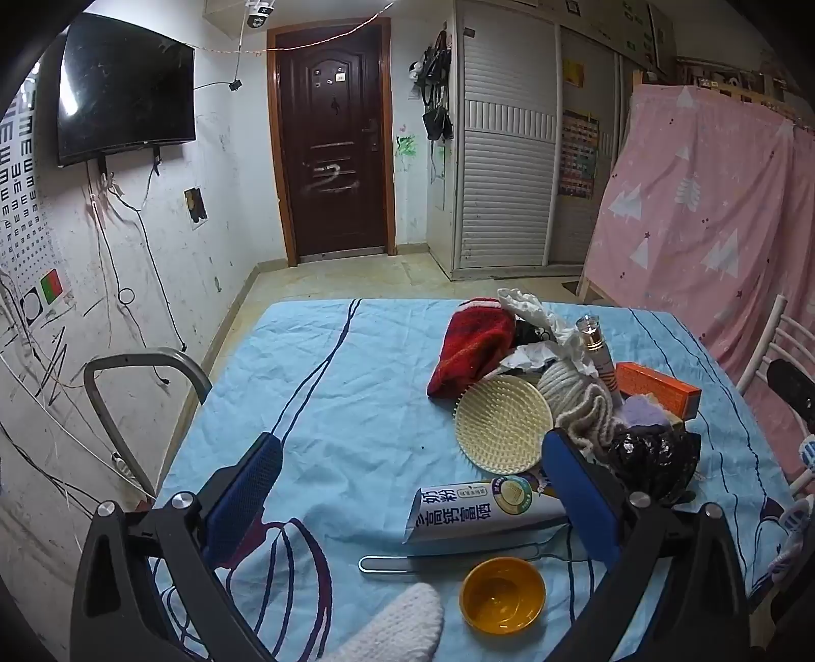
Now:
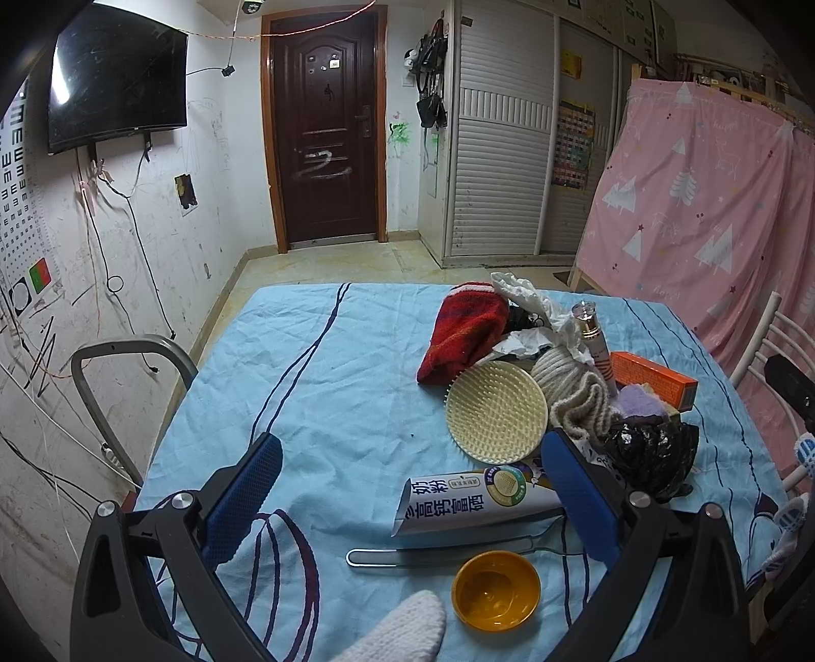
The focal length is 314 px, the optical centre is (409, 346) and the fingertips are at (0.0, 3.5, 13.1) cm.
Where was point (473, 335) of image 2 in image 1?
[480, 350]
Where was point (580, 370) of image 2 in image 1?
[584, 382]
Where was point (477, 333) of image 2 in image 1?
[484, 349]
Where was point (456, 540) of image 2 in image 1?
[464, 547]
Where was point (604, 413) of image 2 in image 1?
[607, 424]
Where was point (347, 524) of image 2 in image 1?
[359, 533]
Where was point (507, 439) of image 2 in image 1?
[514, 450]
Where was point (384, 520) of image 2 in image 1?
[395, 529]
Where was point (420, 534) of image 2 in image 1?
[430, 542]
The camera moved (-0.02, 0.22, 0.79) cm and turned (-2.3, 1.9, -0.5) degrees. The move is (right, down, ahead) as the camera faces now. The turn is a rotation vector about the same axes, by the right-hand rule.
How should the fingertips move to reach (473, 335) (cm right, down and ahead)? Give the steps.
In image 1: (480, 350)
Lens distortion: small
Without the rotation = (480, 350) rotated by (2.3, -1.9, 0.5) degrees = (469, 338)
Shift in x = 469 - 473 = -4 px, too small to triangulate
Estimated depth ≈ 20.2 cm
Right of the camera = (x - centre x) * depth / focal length = (473 - 409) * 20.2 / 314 = 4.1 cm
Down from the camera = (y - centre y) * depth / focal length = (335 - 346) * 20.2 / 314 = -0.7 cm
Offset = (right, down, depth) - fingertips = (4.1, -0.7, 20.2) - (0.0, 3.5, 13.1) = (4.1, -4.2, 7.1) cm
Would the fingertips close on that exact spot? no
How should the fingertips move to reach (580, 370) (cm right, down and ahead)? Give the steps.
In image 1: (584, 382)
Lens distortion: too large to triangulate
Estimated depth ≈ 17.6 cm
Right of the camera ≈ 10.8 cm
Down from the camera ≈ 1.5 cm
Offset = (right, down, depth) - fingertips = (10.8, 1.5, 17.6) - (0.0, 3.5, 13.1) = (10.8, -2.0, 4.5) cm
Would the fingertips close on that exact spot? no
